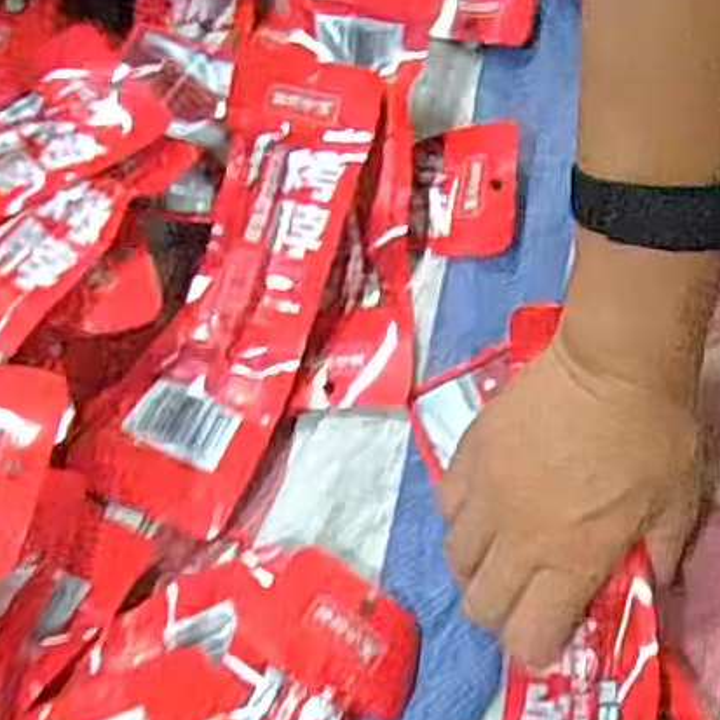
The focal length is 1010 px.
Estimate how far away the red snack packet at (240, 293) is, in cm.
50.9
